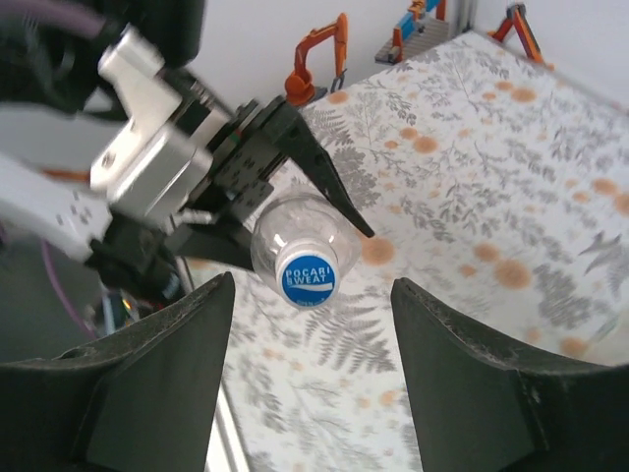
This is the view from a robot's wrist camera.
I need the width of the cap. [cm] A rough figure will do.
3 cm
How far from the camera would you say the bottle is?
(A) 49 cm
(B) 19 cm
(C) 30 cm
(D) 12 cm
B
